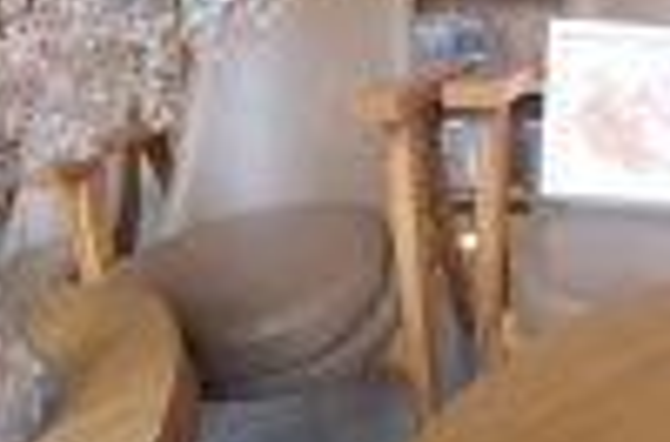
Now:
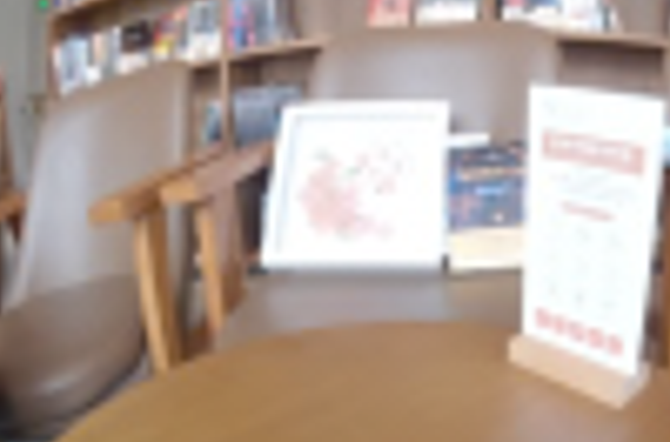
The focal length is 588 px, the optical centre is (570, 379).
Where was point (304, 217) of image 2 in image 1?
[584, 145]
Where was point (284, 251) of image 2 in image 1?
[564, 180]
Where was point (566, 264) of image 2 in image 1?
out of view
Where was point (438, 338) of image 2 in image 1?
out of view
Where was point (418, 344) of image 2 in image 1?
out of view
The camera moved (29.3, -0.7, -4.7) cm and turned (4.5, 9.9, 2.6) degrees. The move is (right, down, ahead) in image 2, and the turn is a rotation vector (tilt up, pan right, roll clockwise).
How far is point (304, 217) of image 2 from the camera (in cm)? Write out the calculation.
In image 1: (584, 145)
Lens distortion: too large to triangulate
Depth by eye ≈ 84.7 cm
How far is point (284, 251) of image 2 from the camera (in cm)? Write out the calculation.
In image 1: (564, 180)
Lens distortion: too large to triangulate
Depth by eye ≈ 83.8 cm
